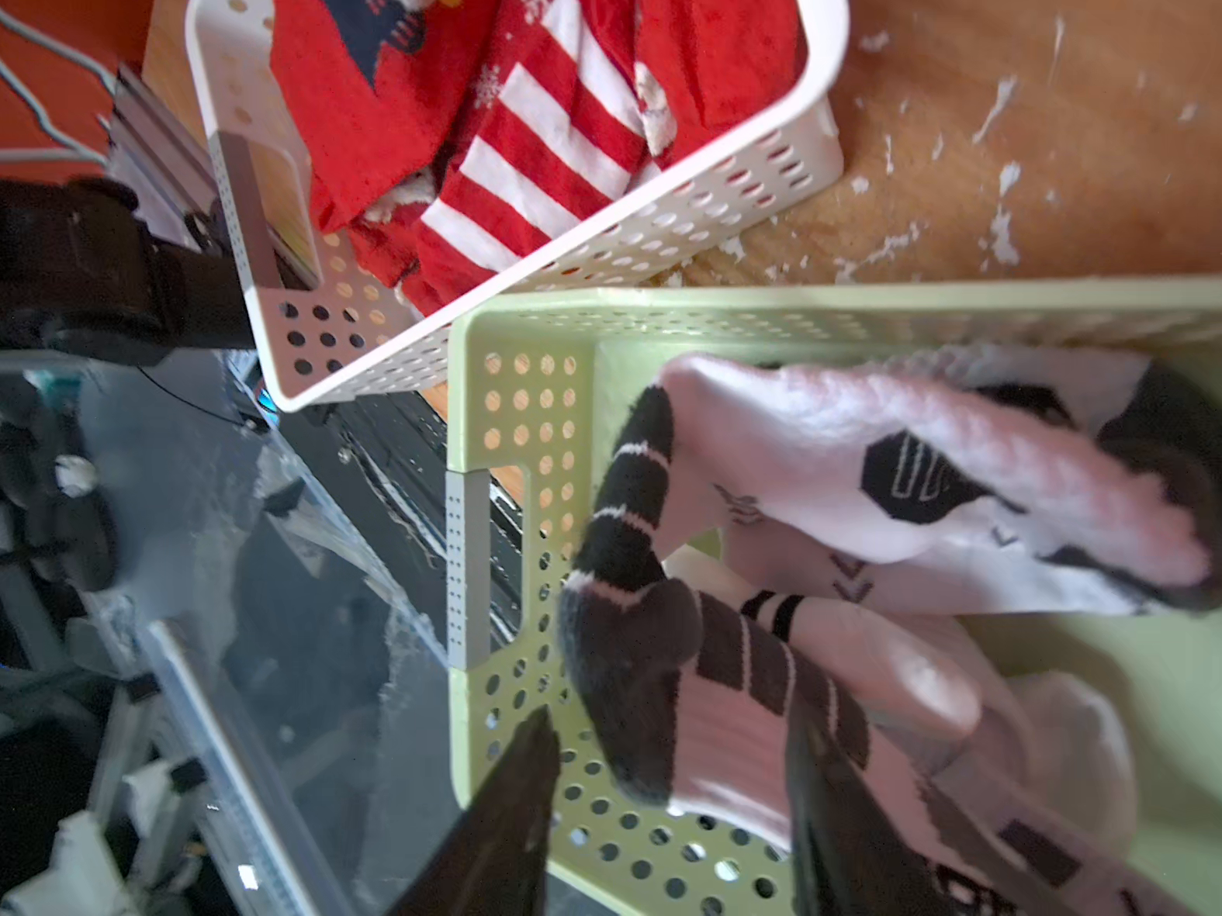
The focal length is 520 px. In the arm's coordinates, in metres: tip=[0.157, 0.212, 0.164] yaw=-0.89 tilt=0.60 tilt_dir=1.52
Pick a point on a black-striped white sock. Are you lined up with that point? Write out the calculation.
Black-striped white sock: at (636, 654)
Where the gripper would land if it went straight down: (761, 627)
Offset right in the image: about -0.014 m
Offset up in the image: about 0.008 m, ignoring height (the point only appears below the landing spot because of the viewpoint)
Image right, in the arm's axes = (cos(yaw), sin(yaw)) = (cos(-0.89), sin(-0.89)) = (0.629, -0.777)
Image up, in the arm's axes = (-sin(yaw), cos(yaw)) = (0.777, 0.629)
Move = offset right * image right + offset up * image up = -0.014 * (0.629, -0.777) + 0.008 * (0.777, 0.629) = (-0.003, 0.016) m
Goal = tip + move = (0.157, 0.212) + (-0.003, 0.016) = (0.154, 0.228) m
Distance to move = sqrt((-0.003)^2 + 0.016^2) = 0.016 m
Lined up (within 0.02 m)? 0.016 < 0.02, so yes
